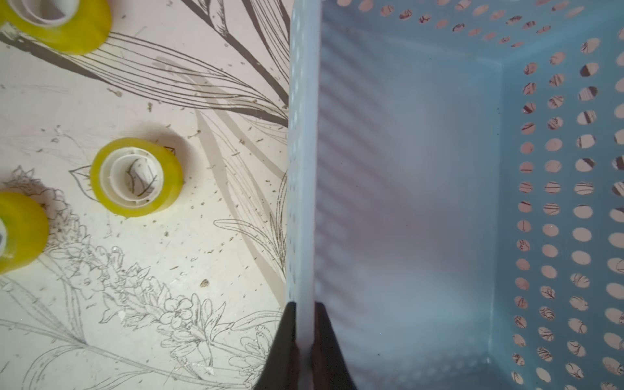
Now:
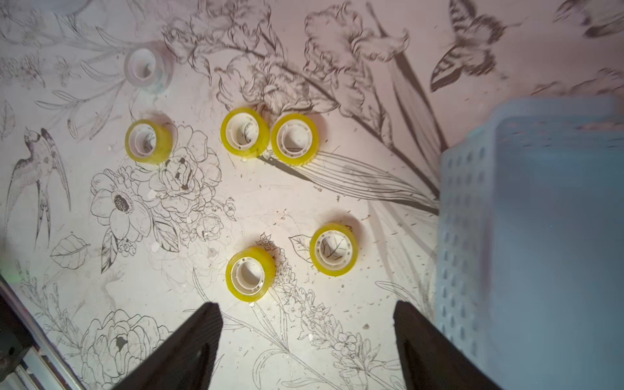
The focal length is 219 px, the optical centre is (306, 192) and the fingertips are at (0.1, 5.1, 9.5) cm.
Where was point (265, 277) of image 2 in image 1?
[9, 235]
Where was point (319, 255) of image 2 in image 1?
[111, 189]
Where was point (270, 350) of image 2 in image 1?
[53, 350]
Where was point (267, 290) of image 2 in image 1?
[35, 259]
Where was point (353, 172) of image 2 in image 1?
[171, 68]
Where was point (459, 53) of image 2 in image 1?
out of view
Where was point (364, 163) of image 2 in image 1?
[186, 55]
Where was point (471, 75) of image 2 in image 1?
out of view
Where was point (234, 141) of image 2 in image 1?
out of view
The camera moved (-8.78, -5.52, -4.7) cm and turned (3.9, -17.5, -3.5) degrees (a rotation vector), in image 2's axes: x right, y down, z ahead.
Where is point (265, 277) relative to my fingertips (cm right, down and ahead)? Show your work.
Match in image 1: (9, 235)
Lens distortion: small
With the camera's turn undone = (9, 235) rotated by (-3.9, 17.5, 3.5) degrees = (143, 225)
Shift in x = 143 - 265 = -122 px
Pixels from centre = 143 - 306 = -163 px
Depth = (focal length × move right - pixels from centre × move ahead) / shift = (219 × (-8.78) - (-163) × (-4.7)) / (-122) = (-1922.82 - 766.1) / (-122) = -2688.92 / (-122) = 22.0 cm
Right of the camera ≈ -4.1 cm
Down from the camera ≈ 8.0 cm
From the fingertips = (right, down, depth) - fingertips = (-4.1, 8.0, 22.0) - (0.1, 5.1, 9.5) = (-4.2, 2.9, 12.5) cm
Would the fingertips close on that exact spot? no
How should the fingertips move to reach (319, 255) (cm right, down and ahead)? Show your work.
Match in image 1: (111, 189)
Lens distortion: small
With the camera's turn undone = (111, 189) rotated by (-3.9, 17.5, 3.5) degrees = (208, 195)
Shift in x = 208 - 319 = -111 px
Pixels from centre = 208 - 306 = -98 px
Depth = (focal length × move right - pixels from centre × move ahead) / shift = (219 × (-8.78) - (-98) × (-4.7)) / (-111) = (-1922.82 - 460.6) / (-111) = -2383.42 / (-111) = 21.5 cm
Right of the camera ≈ 1.2 cm
Down from the camera ≈ 5.8 cm
From the fingertips = (right, down, depth) - fingertips = (1.2, 5.8, 21.5) - (0.1, 5.1, 9.5) = (1.1, 0.7, 12.0) cm
Would the fingertips close on that exact spot? no
